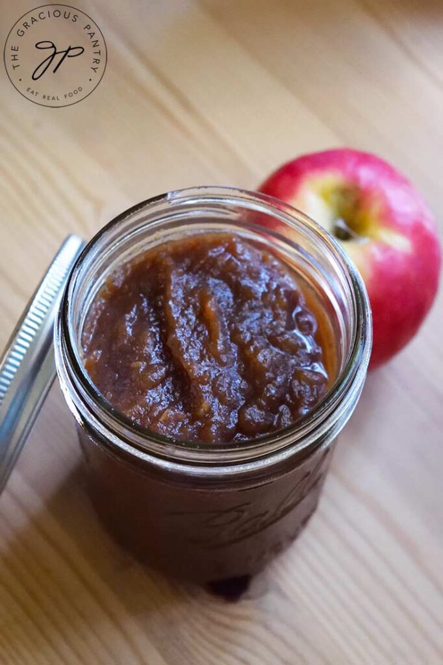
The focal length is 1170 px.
Prompt: how far is it the jar mouth seen at (201, 449) to the point at (227, 400)
Response: Roughly 3.2 cm.

Prompt: I want the one farther from the camera, the jar mouth seen at (201, 449) or the red apple seen at (371, 234).
Response: The red apple.

Prompt: Give me the direct distance from the point at (39, 310) to the red apple seen at (371, 234).
Response: Roughly 11.5 cm.

Prompt: Of the two, the point at (410, 415) and the point at (227, 400), which one is farther back?
Response: The point at (410, 415).

Prompt: Depth of the point at (39, 310) from the viewer?
Response: Roughly 37.2 cm.

